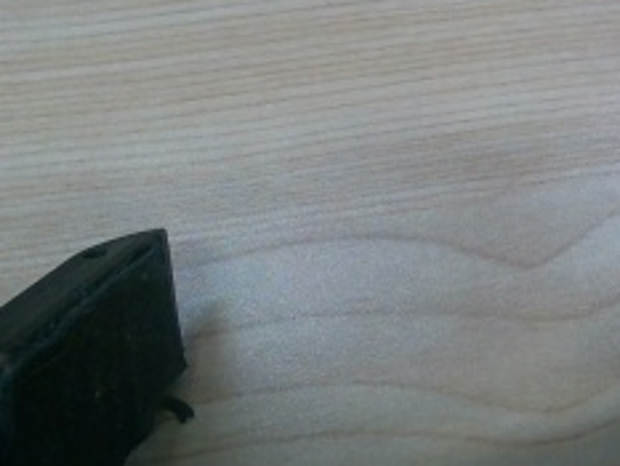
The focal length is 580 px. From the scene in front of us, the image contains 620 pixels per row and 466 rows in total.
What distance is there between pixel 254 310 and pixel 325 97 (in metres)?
0.050

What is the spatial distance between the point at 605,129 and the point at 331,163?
0.201 ft

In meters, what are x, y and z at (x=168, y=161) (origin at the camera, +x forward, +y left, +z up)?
(0.130, 0.029, 0.015)

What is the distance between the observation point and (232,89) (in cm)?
13.5

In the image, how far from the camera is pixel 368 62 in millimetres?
133

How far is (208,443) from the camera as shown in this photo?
10.8cm

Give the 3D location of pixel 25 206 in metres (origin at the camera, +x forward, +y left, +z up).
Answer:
(0.130, 0.058, 0.005)

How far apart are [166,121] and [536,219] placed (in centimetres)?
8.3

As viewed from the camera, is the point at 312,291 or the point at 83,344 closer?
the point at 83,344

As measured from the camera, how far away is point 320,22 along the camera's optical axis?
0.457 feet

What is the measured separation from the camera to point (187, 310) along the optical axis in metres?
0.118

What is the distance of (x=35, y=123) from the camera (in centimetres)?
13.7

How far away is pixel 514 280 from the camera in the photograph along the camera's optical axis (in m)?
0.111

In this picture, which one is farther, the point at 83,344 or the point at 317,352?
the point at 317,352

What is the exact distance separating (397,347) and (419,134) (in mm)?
47

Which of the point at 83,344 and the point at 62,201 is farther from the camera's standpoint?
the point at 62,201

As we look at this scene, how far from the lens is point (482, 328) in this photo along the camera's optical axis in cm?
10.9

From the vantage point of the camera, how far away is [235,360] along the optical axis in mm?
113

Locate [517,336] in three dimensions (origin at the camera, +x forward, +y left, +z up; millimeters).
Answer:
(107, -40, -20)

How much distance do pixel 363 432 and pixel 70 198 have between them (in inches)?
3.03

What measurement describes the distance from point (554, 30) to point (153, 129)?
9.5 cm
